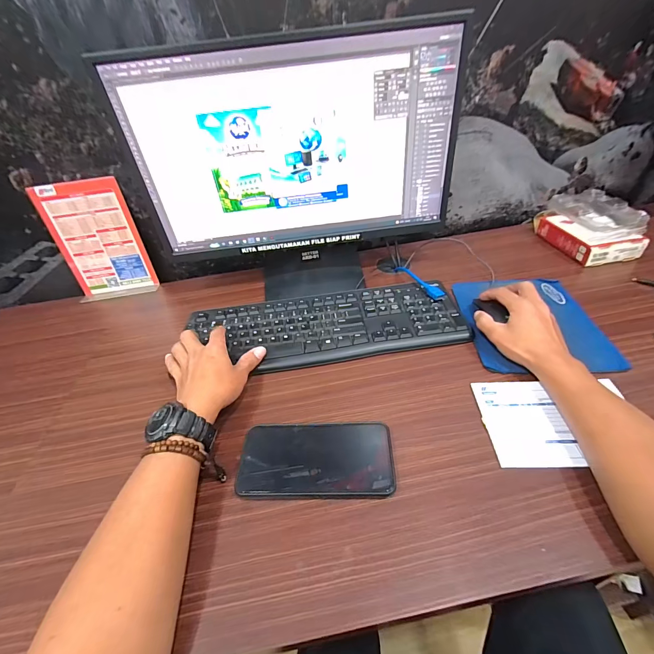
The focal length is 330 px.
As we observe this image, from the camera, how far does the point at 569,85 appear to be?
0.61 m

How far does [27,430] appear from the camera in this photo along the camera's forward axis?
42.6 cm

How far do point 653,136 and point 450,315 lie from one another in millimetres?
677

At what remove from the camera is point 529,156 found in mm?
672

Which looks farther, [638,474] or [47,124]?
[47,124]

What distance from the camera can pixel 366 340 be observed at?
47.1cm

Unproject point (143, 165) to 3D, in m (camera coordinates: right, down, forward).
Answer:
(-0.277, -0.244, 0.490)

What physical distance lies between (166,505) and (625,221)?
0.82 meters

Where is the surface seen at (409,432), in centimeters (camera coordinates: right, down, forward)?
(9.5, 12.1, 37.2)

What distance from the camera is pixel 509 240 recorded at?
28.40 inches

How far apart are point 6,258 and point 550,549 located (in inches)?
37.73

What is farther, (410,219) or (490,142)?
(490,142)

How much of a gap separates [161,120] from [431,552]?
609mm

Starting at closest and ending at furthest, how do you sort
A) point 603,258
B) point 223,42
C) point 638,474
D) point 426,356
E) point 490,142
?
point 638,474, point 426,356, point 223,42, point 603,258, point 490,142

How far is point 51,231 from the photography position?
60.7 cm

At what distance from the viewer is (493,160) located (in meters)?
0.67

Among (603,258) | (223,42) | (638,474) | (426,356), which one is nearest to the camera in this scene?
(638,474)

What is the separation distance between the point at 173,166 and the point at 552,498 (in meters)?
0.63

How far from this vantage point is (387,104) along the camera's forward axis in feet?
1.56

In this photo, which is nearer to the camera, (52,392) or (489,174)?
(52,392)

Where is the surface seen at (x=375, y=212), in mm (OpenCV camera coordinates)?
(85, -200, 569)

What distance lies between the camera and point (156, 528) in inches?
10.36

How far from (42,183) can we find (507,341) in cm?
79.5
